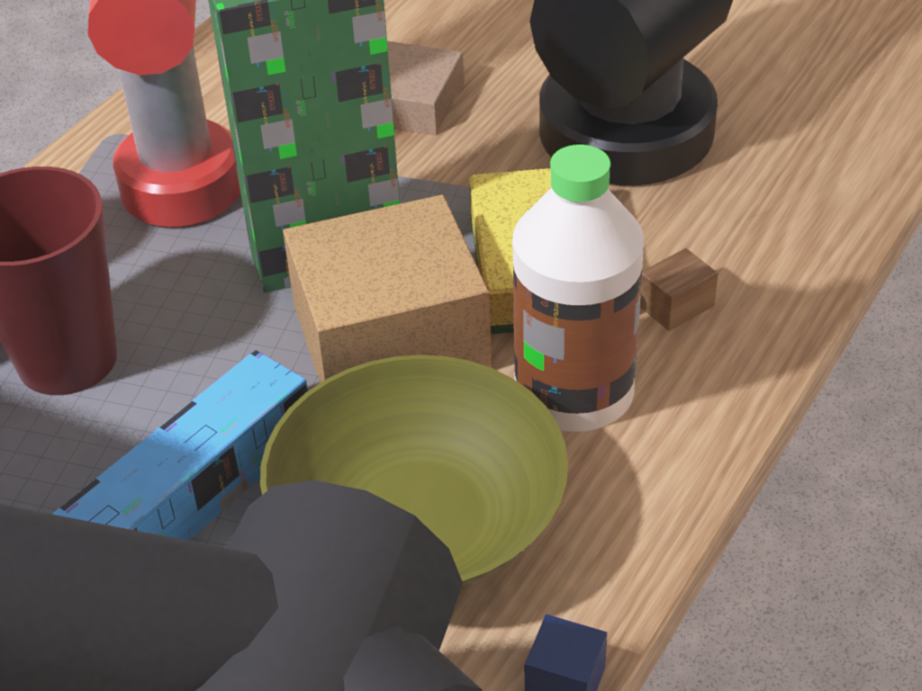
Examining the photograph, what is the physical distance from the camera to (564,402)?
34.20 inches

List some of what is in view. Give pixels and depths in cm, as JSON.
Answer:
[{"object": "bottle", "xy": [578, 294], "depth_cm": 81.0}, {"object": "box", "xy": [388, 287], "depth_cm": 87.9}]

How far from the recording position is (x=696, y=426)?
884mm

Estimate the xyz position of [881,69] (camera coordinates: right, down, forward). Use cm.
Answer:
(30.1, -19.7, 112.2)

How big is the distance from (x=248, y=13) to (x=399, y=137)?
260mm

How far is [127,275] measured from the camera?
3.245 feet

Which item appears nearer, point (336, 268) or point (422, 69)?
point (336, 268)

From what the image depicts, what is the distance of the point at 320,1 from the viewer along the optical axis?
844mm

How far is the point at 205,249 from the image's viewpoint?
100.4 cm

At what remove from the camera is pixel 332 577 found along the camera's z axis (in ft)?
2.02

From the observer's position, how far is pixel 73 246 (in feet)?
2.75

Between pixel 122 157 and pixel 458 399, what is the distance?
0.30 m

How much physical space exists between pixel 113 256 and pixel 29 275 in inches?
6.63

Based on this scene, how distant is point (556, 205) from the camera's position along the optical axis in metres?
0.80

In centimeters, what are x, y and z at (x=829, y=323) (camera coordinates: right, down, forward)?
(22.1, -1.3, 93.9)

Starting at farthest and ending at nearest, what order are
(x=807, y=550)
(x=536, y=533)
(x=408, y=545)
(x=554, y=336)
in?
(x=807, y=550), (x=554, y=336), (x=536, y=533), (x=408, y=545)

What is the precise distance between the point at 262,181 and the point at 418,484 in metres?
0.20

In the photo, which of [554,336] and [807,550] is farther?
[807,550]
